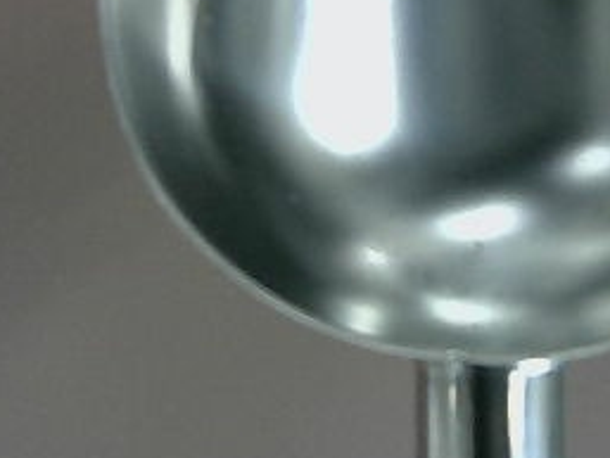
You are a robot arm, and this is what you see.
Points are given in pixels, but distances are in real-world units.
Straight-line distance, the spot at pixel [468, 169] to the spot at pixel [300, 112]: 0.8 inches.
Looking through the camera, the spot at pixel [485, 119] is about 4.9 inches away.
From the lens, the spot at pixel [236, 442] is about 12.8 inches away.
By my estimate, the spot at pixel [162, 376] is 12.8 inches from the camera.
Looking through the camera, the spot at pixel [300, 112] is about 5.1 inches away.
The picture puts the spot at pixel [468, 169] at a depth of 4.9 inches.
